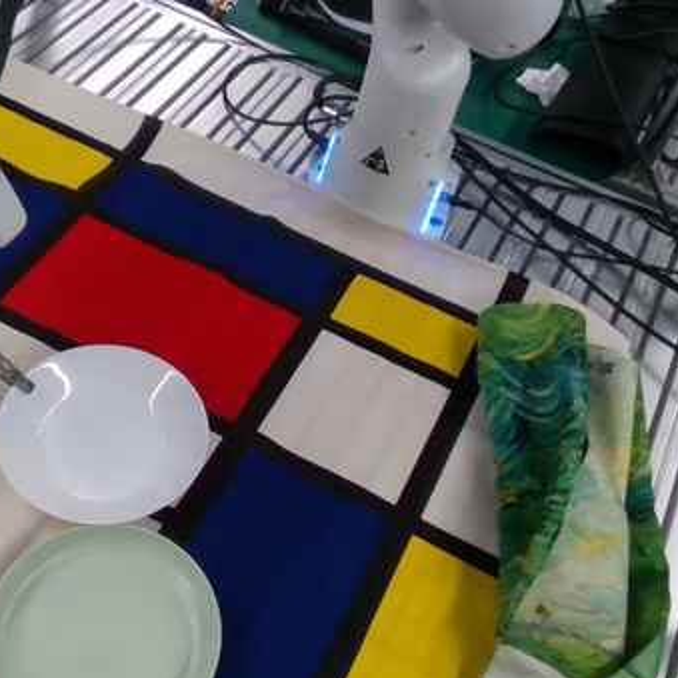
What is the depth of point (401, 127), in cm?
99.9
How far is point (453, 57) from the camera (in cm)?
96.2
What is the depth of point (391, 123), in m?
1.000
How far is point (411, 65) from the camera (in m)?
0.951
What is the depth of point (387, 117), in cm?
99.7
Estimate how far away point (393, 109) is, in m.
0.986
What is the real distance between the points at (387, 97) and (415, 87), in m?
0.035
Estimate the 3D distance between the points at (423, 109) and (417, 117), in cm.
1.2
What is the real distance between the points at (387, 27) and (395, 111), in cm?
8.8
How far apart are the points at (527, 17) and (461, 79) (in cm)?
15.4
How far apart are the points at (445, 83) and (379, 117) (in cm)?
8.1
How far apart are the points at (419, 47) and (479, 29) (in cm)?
12.7
